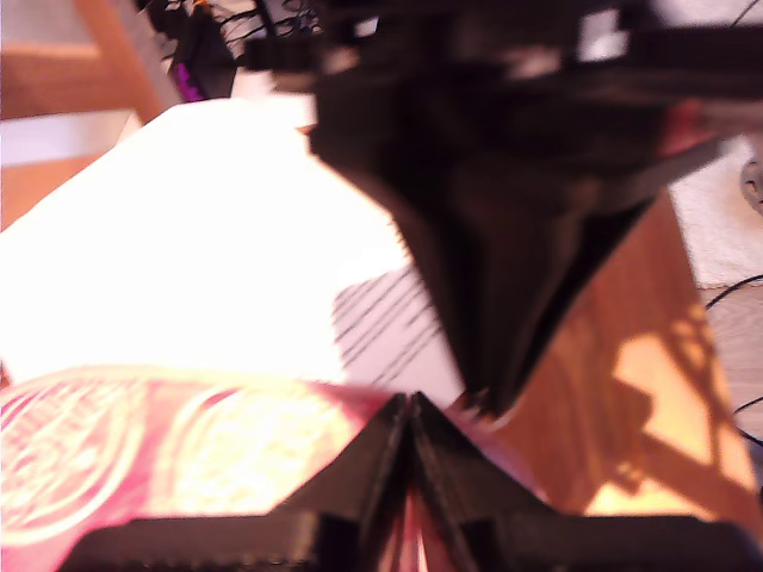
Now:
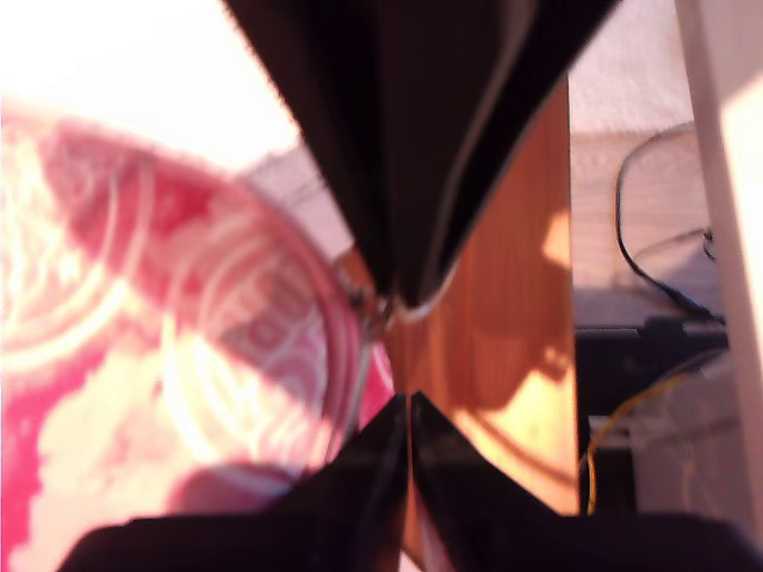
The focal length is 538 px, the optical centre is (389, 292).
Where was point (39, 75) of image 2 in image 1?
[191, 289]
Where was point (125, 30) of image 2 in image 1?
[266, 247]
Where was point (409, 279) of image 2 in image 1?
moved
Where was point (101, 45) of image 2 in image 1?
[245, 261]
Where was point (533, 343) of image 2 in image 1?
hidden
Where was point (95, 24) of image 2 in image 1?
[239, 243]
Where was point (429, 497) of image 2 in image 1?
on the gripper
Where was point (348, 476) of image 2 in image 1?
on the gripper
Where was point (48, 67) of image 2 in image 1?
[198, 281]
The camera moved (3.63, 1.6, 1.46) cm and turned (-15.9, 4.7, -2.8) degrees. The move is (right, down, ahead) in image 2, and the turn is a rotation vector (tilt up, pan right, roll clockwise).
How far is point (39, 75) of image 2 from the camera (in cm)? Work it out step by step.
Match in image 1: (191, 289)
Lens distortion: small
With the camera's turn undone = (191, 289) rotated by (15.9, -4.7, 2.8) degrees = (133, 121)
Parallax in x = 133 - 39 = 94 px
Pixels from centre = 133 - 389 = -256 px
Depth = (focal length * move right - pixels from centre * move ahead) / parallax = (538 * 3.63 - (-256) * 1.46) / 94 = (1952.94 - (-373.76)) / 94 = 2326.7 / 94 = 24.8 cm
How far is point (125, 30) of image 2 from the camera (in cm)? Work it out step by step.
Match in image 1: (266, 247)
Lens distortion: small
With the camera's turn undone = (266, 247) rotated by (15.9, -4.7, 2.8) degrees = (215, 78)
Parallax in x = 215 - 125 = 90 px
Pixels from centre = 215 - 389 = -174 px
Depth = (focal length * move right - pixels from centre * move ahead) / parallax = (538 * 3.63 - (-174) * 1.46) / 90 = (1952.94 - (-254.04)) / 90 = 2206.98 / 90 = 24.5 cm
